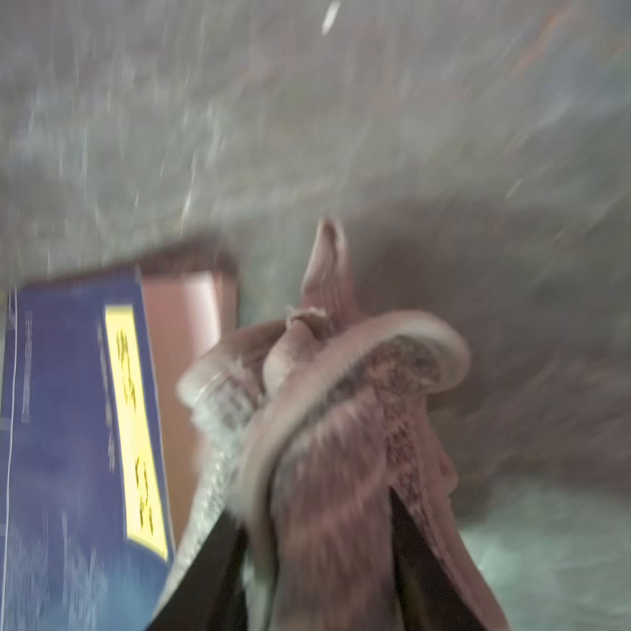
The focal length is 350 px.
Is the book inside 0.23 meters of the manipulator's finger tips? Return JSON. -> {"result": true}
